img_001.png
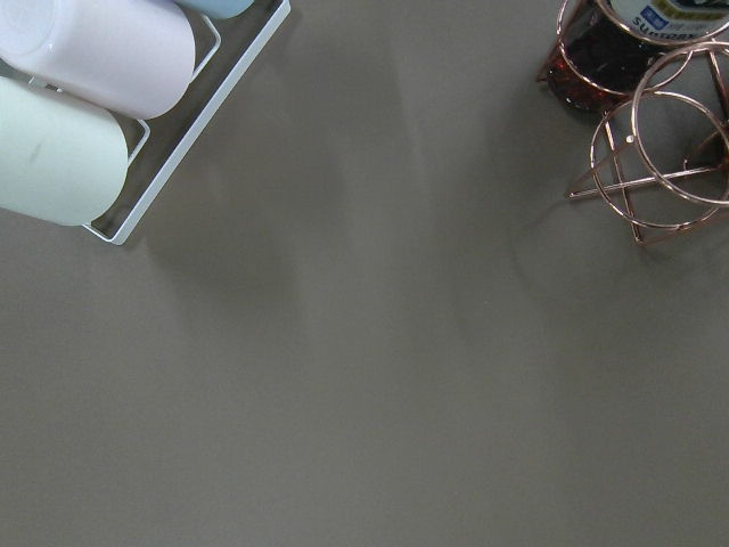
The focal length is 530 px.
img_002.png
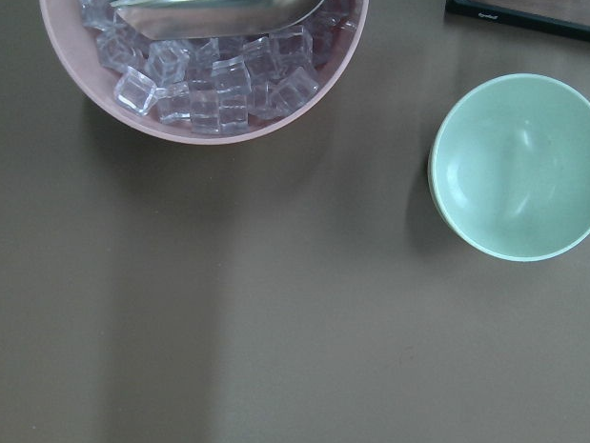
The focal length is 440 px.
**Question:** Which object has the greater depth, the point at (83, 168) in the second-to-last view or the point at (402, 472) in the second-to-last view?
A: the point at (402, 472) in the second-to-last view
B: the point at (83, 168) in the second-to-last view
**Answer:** A

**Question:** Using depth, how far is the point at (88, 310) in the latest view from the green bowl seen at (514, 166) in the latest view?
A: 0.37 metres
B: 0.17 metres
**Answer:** A

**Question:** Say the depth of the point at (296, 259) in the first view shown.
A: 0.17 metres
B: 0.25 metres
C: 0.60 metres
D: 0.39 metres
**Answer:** D

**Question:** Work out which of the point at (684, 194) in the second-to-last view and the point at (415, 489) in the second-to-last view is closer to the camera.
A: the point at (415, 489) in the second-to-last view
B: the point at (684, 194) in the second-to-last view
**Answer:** B

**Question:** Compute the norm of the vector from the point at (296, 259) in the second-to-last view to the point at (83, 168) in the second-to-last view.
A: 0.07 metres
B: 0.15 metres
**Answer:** B

